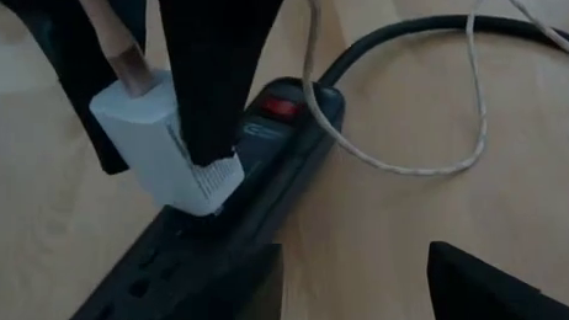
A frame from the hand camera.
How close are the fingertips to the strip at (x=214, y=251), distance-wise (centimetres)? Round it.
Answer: 6cm.
